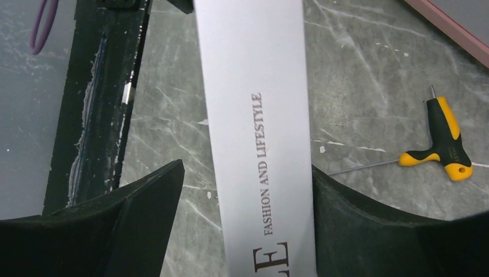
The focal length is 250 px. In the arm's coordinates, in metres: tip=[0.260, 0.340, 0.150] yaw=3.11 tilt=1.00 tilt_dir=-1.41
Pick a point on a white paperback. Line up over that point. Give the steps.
White paperback: at (250, 29)
Going straight down, the gripper lands at: (277, 166)
Offset right in the image ~ 0.022 m, ignoring height (the point only appears left of the landing spot because of the viewpoint)
Offset up in the image ~ 0.054 m
Image right, in the arm's axes = (cos(yaw), sin(yaw)) = (cos(3.11), sin(3.11)) = (-1.000, 0.032)
Image up, in the arm's axes = (-sin(yaw), cos(yaw)) = (-0.032, -1.000)
Move = offset right * image right + offset up * image up = 0.022 * (-1.000, 0.032) + 0.054 * (-0.032, -1.000) = (-0.024, -0.053) m
Target = tip + move = (0.260, 0.340) + (-0.024, -0.053) = (0.236, 0.287) m
Distance to move = sqrt((-0.024)**2 + (-0.053)**2) = 0.058 m
Lined up already (within 0.02 m)? 0.058 >= 0.02, so no
